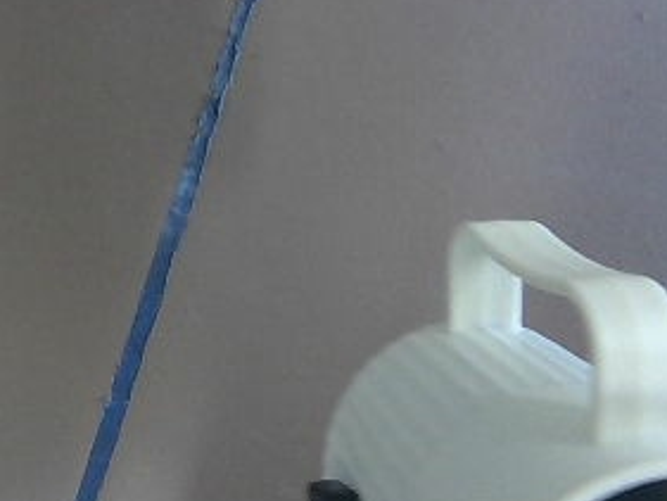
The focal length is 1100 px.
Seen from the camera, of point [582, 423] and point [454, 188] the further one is point [454, 188].
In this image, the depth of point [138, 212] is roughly 18 inches.
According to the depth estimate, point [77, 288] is 18 inches from the camera.
